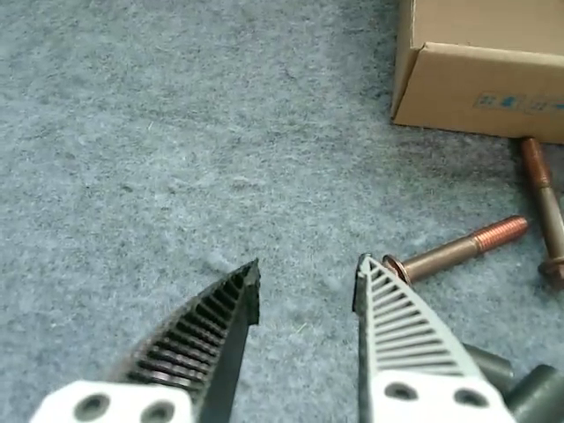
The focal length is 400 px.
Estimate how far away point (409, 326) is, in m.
0.095
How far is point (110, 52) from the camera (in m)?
0.251
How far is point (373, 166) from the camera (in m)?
0.204
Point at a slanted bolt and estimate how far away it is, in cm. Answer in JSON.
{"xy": [457, 248], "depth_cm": 17.4}
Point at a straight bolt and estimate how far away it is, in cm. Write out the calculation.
Location: (551, 216)
Edge pixels: (534, 139), (558, 288)
Apparent size = √((558 - 534)² + (288 - 139)²) = 151 px
Real size ≈ 7.2 cm
Depth = focal length · real size / apparent size = 400 · 7.2 / 151 = 19.1 cm
